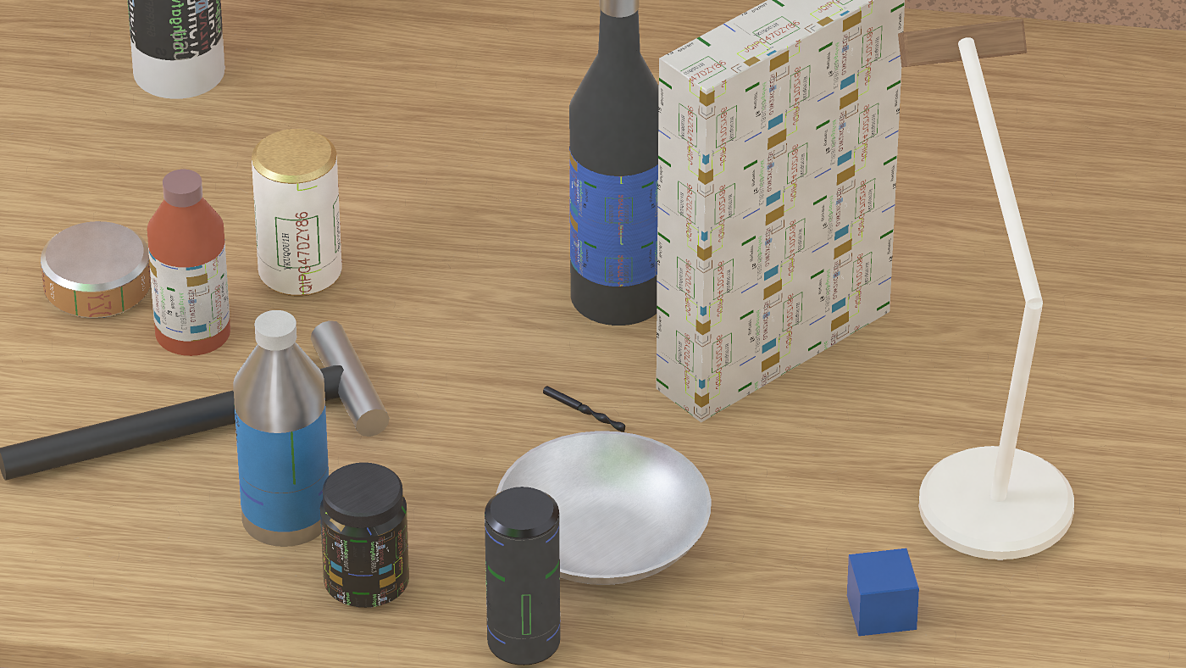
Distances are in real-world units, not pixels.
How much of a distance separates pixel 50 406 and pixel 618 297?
44.7 centimetres

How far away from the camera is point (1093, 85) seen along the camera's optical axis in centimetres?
413.4

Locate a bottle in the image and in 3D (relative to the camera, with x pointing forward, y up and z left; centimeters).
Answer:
[615,176], at (380.6, 12.0, -1.7)

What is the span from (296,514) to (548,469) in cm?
19.5

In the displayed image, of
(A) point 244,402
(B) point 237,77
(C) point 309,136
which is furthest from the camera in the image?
(B) point 237,77

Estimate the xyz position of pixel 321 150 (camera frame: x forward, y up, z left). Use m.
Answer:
(3.875, 0.142, 0.210)

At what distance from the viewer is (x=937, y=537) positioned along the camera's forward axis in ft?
12.18

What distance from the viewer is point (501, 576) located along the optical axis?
11.683 feet

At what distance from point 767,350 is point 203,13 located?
58.4 cm

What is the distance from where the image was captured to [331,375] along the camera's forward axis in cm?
382.2

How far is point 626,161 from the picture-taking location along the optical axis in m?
3.80

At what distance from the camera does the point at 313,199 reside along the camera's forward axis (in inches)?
152.25

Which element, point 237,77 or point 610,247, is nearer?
point 610,247

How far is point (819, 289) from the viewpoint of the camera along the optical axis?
3.83 metres

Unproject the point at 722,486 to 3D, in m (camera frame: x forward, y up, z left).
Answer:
(3.763, -0.115, -0.097)

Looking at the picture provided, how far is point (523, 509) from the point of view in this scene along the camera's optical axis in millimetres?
3547

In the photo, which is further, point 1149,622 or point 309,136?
point 309,136

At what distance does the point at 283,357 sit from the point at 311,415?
0.172ft
